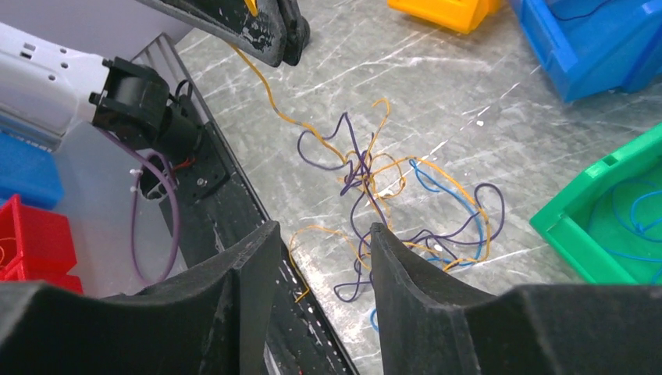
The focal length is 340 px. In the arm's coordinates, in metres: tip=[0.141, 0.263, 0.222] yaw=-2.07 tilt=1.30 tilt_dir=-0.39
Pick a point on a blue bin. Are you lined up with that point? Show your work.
Blue bin: at (612, 50)
Going straight down, the gripper lands at: (412, 286)
Gap right in the picture ~ 0.183 m
Gap up in the picture ~ 0.157 m
Picture right, in the arm's axes = (cos(yaw), sin(yaw)) = (cos(-2.07), sin(-2.07)) = (-0.479, -0.878)
Picture up, in the arm's axes = (-sin(yaw), cos(yaw)) = (0.878, -0.479)
Move = gap right * picture right + gap up * picture up = 0.183 * (-0.479, -0.878) + 0.157 * (0.878, -0.479) = (0.050, -0.236) m
Goal = tip + move = (0.141, 0.263) + (0.050, -0.236) = (0.191, 0.027) m
Distance to move = sqrt(0.050**2 + (-0.236)**2) = 0.241 m
Lined up (within 0.02 m)? 0.241 >= 0.02, so no
